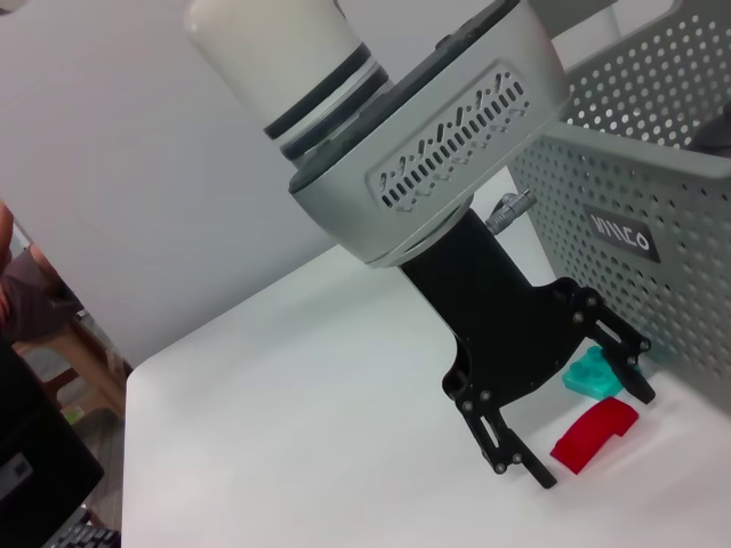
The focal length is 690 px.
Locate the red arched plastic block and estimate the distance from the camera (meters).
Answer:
(593, 433), 0.361 meters

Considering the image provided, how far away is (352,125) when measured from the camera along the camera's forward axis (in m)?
0.252

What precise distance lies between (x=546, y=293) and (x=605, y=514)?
4.36 inches

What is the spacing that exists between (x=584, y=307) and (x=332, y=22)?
16.9 centimetres

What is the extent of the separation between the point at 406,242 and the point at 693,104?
34.9cm

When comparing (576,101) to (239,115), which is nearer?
(576,101)

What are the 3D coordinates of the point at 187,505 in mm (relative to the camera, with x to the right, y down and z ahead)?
(-129, 158, 486)

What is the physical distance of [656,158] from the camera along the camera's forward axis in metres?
0.262

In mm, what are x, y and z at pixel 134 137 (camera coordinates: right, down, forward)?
(-232, -137, 680)

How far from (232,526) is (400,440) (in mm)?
121

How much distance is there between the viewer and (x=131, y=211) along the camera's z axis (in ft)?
2.315

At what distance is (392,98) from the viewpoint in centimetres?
24.2

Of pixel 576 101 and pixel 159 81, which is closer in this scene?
pixel 576 101

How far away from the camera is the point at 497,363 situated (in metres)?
0.316

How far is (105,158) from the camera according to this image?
2.230ft

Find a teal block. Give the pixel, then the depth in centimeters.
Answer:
(593, 375), 39.9 centimeters

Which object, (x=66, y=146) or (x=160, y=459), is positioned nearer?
(x=160, y=459)

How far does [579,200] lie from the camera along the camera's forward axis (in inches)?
14.05

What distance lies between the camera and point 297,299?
0.688 meters
